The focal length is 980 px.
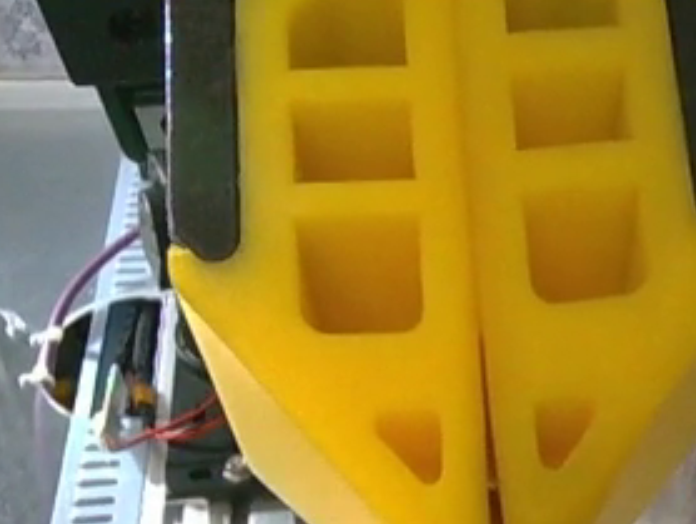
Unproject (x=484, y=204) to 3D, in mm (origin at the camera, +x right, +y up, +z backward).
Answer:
(12, 5, -83)

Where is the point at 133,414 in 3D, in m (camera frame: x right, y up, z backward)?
(-0.106, -0.077, -0.516)

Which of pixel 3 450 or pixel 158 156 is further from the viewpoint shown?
pixel 3 450

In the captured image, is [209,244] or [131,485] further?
[131,485]

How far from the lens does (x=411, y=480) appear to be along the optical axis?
77mm

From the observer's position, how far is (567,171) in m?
0.08

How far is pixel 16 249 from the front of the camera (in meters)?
0.62

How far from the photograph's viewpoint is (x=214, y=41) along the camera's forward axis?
9.1 centimetres

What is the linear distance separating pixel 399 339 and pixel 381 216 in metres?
0.01

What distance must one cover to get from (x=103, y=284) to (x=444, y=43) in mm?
535

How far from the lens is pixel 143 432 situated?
0.50m

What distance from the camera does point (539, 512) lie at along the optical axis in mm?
75

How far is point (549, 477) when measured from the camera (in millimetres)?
75

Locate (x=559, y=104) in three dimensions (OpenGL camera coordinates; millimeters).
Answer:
(19, 14, -88)

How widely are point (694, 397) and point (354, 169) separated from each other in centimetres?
3.7

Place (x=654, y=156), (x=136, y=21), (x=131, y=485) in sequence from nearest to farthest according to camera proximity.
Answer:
1. (x=654, y=156)
2. (x=136, y=21)
3. (x=131, y=485)

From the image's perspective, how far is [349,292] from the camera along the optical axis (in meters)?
0.09

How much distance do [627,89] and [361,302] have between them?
0.100 feet

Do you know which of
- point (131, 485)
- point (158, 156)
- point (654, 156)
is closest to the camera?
point (654, 156)

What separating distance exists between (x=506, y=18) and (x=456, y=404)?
0.127 feet

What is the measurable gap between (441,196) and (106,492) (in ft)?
1.43

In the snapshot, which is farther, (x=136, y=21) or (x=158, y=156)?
(x=158, y=156)

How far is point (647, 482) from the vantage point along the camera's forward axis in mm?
83
